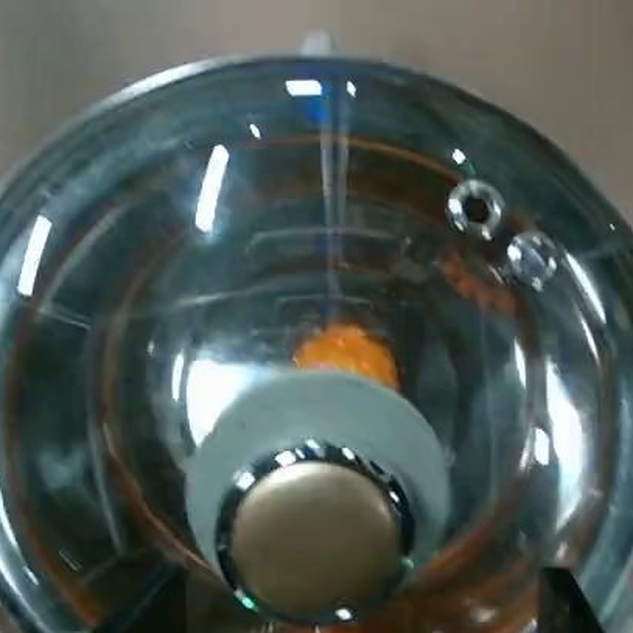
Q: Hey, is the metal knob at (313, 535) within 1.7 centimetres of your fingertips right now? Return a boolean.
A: false
